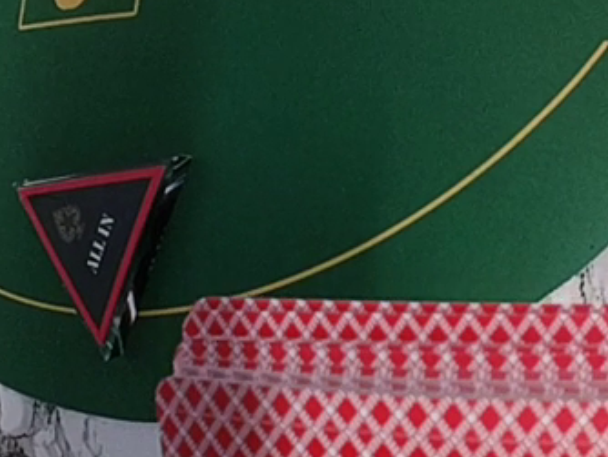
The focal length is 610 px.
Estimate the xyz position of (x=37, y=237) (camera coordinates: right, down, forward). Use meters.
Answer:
(-0.096, 0.003, 0.207)

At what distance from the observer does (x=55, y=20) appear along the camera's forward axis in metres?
0.20

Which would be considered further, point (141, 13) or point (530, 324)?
point (141, 13)

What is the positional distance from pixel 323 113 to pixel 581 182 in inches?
2.89

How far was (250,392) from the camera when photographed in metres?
0.07

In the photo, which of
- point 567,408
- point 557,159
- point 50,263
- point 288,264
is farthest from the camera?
point 50,263

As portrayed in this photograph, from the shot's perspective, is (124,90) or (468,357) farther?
(124,90)

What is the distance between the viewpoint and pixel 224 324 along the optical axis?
0.258 feet

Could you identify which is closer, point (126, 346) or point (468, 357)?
point (468, 357)

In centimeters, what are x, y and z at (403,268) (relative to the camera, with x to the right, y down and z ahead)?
(2.7, 1.1, 16.6)

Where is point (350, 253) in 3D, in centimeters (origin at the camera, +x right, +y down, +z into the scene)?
(1.3, 0.7, 17.0)

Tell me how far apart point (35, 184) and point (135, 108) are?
4.3 centimetres

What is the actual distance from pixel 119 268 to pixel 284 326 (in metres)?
0.12

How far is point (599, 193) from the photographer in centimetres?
14.7

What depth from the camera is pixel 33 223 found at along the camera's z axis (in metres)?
0.19

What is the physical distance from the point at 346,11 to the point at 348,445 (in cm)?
13.5

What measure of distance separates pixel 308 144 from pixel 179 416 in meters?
0.11

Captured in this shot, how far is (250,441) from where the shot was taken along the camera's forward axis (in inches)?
2.59

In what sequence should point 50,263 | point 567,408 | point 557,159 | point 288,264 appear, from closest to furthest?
point 567,408 → point 557,159 → point 288,264 → point 50,263

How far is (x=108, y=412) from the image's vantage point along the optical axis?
7.90 inches

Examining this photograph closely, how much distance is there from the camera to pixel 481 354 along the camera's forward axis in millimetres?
67

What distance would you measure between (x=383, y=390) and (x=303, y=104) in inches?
4.81

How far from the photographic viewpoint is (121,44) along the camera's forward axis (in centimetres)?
19.2
